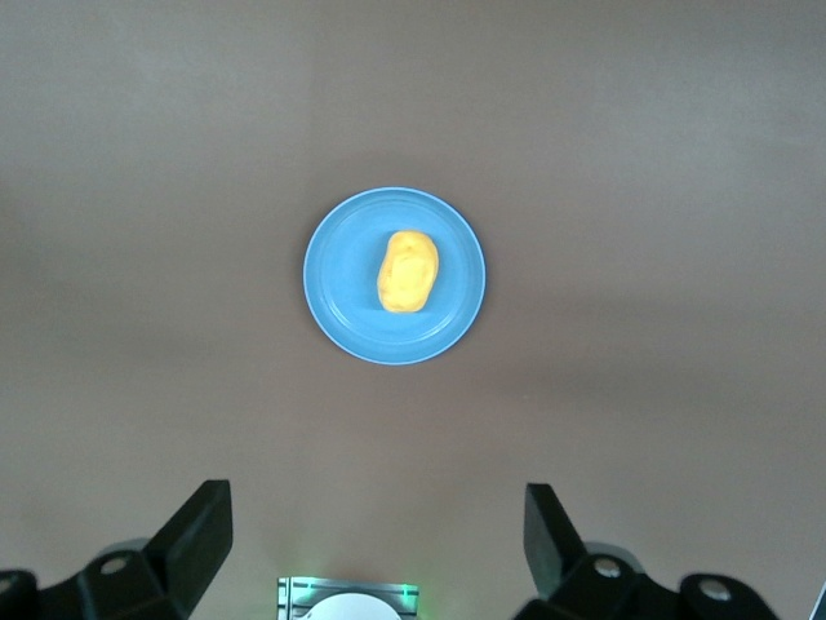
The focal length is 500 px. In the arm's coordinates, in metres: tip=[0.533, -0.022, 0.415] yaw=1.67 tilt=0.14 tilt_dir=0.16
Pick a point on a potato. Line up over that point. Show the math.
Potato: at (408, 270)
Where the gripper would land: (398, 280)
Offset right in the image ≈ 0.010 m
Offset up in the image ≈ 0.010 m
Image right, in the arm's axes = (cos(yaw), sin(yaw)) = (cos(1.67), sin(1.67)) = (-0.099, 0.995)
Image up, in the arm's axes = (-sin(yaw), cos(yaw)) = (-0.995, -0.099)
Move = offset right × image right + offset up × image up = 0.010 × (-0.099, 0.995) + 0.010 × (-0.995, -0.099) = (-0.011, 0.009) m
Goal = tip + move = (0.533, -0.022) + (-0.011, 0.009) = (0.522, -0.013) m
Distance to move = √((-0.011)² + 0.009²) = 0.014 m
Lined up to begin with (within 0.02 m)? 0.014 < 0.02, so yes
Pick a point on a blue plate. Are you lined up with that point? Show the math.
Blue plate: at (349, 244)
Where the gripper would land: (398, 280)
Offset right in the image ≈ -0.054 m
Offset up in the image ≈ 0.032 m
Image right, in the arm's axes = (cos(yaw), sin(yaw)) = (cos(1.67), sin(1.67)) = (-0.099, 0.995)
Image up, in the arm's axes = (-sin(yaw), cos(yaw)) = (-0.995, -0.099)
Move = offset right × image right + offset up × image up = -0.054 × (-0.099, 0.995) + 0.032 × (-0.995, -0.099) = (-0.026, -0.057) m
Goal = tip + move = (0.533, -0.022) + (-0.026, -0.057) = (0.507, -0.079) m
Distance to move = √((-0.026)² + (-0.057)²) = 0.063 m
Lined up (within 0.02 m)? 0.063 ≥ 0.02, so no
